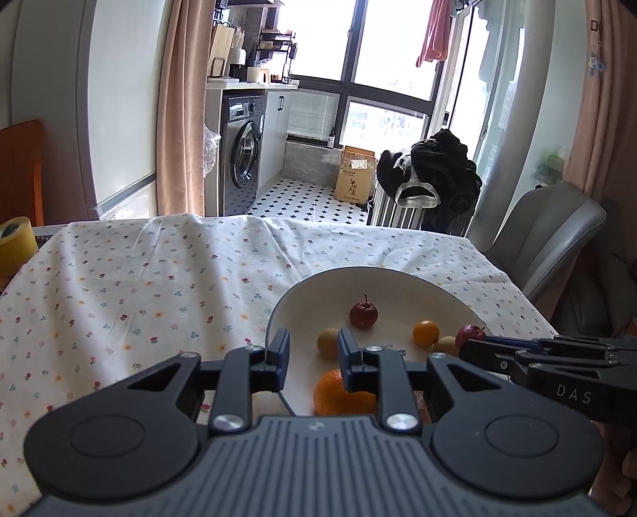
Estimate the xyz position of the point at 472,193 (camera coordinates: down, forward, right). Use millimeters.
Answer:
(-291, 1057, 640)

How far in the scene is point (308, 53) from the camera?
2256 millimetres

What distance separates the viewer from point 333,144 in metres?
2.633

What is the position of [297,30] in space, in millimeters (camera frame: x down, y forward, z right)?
(-2213, 2134, -168)

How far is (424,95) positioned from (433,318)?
2.654m

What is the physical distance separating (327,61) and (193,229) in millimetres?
2663

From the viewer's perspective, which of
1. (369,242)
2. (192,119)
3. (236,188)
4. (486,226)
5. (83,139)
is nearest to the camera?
(369,242)

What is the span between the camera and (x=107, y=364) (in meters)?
0.184

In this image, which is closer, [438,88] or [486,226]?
[486,226]

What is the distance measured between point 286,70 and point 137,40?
1.962 metres

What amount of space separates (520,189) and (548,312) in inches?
22.53

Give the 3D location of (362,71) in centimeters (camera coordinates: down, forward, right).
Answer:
(-175.0, 223.8, 42.9)

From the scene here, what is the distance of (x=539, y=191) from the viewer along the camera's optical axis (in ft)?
3.084

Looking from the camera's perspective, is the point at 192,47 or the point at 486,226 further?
the point at 486,226

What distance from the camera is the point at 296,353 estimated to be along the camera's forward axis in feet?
0.745

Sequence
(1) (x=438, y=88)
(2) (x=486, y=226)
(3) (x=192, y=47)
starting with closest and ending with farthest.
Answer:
1. (3) (x=192, y=47)
2. (2) (x=486, y=226)
3. (1) (x=438, y=88)

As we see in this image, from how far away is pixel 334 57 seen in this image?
2240mm

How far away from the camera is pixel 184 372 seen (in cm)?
7.8

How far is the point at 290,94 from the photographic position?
2347 mm

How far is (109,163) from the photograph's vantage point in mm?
719

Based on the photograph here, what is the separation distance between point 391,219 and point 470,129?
3.029ft

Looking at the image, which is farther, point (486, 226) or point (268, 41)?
point (268, 41)

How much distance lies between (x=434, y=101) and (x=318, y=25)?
4.236 feet
